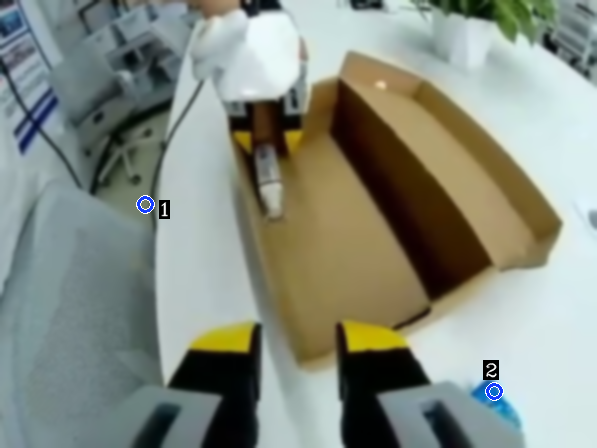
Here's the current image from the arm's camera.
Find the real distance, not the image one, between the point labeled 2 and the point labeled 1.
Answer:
175.8 cm.
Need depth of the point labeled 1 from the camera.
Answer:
150.3 cm.
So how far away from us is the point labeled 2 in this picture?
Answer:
15.0 cm.
